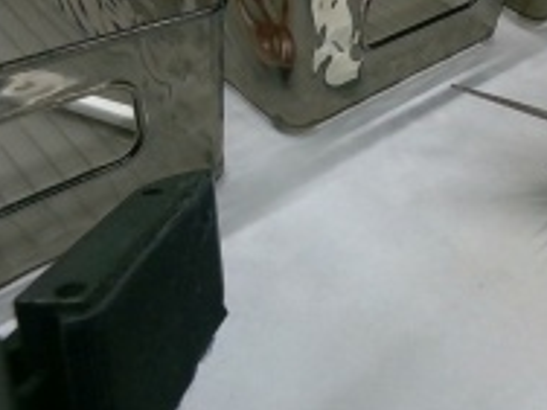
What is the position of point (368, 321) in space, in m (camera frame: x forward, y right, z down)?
(0.209, 0.032, 0.038)

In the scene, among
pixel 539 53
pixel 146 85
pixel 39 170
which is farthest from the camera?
pixel 539 53

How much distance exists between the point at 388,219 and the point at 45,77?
12.6 cm

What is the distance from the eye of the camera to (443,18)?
28.4 cm

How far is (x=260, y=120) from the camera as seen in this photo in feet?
0.91

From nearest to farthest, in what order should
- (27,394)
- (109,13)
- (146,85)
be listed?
(27,394), (146,85), (109,13)

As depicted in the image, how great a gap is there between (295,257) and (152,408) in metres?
0.15

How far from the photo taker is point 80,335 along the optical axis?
0.07 meters

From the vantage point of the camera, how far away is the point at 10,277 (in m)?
0.21

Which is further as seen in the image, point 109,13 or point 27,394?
point 109,13

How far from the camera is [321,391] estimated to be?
192mm

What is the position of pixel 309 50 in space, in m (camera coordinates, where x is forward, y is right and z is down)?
(0.239, 0.014, -0.059)

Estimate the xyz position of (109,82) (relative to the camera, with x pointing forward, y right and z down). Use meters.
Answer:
(0.188, -0.045, -0.035)

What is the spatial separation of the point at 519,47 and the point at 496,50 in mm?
15

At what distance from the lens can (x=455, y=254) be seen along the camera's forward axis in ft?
0.75

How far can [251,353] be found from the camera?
20.1cm

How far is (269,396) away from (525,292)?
0.10m

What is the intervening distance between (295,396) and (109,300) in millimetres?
131

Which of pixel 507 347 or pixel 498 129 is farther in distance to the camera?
pixel 498 129

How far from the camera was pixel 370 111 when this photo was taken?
11.09 inches

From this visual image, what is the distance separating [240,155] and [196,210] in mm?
167

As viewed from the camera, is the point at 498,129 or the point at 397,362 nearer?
the point at 397,362

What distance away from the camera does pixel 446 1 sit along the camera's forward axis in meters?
0.34
